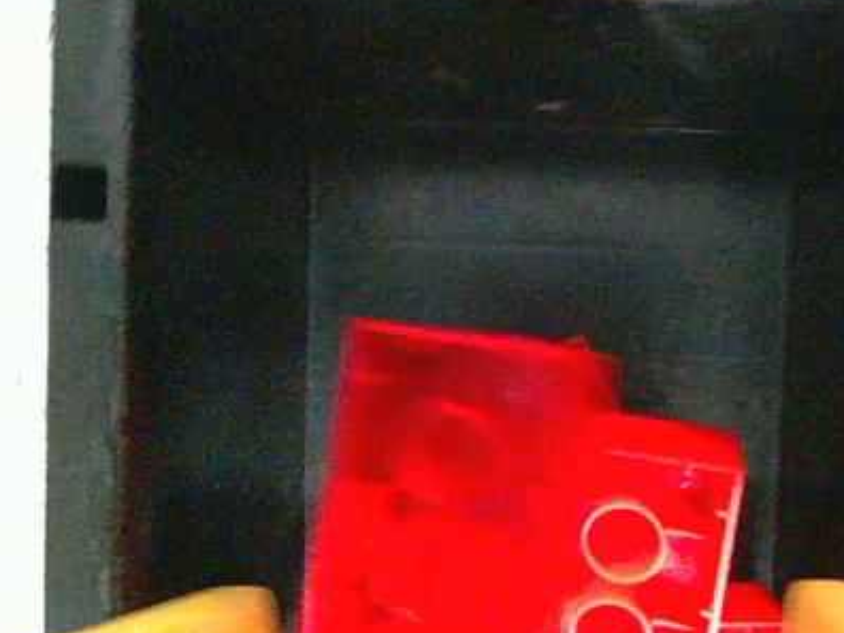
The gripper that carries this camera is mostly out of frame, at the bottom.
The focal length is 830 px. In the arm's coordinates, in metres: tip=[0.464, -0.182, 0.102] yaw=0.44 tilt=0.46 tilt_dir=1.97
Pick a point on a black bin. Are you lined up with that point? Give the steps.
Black bin: pixel (96, 337)
Where the gripper would land: (528, 558)
Offset right in the picture ≈ -0.050 m
Offset up in the picture ≈ 0.033 m
Picture right, in the arm's axes = (cos(yaw), sin(yaw)) = (cos(0.44), sin(0.44)) = (0.905, 0.426)
Picture up, in the arm's axes = (-sin(yaw), cos(yaw)) = (-0.426, 0.905)
Move = offset right × picture right + offset up × picture up = -0.050 × (0.905, 0.426) + 0.033 × (-0.426, 0.905) = (-0.059, 0.009) m
New position = tip + move = (0.464, -0.182) + (-0.059, 0.009) = (0.405, -0.173) m
Distance to move = √((-0.059)² + 0.009²) = 0.060 m
Lined up (within 0.02 m)? 0.060 ≥ 0.02, so no
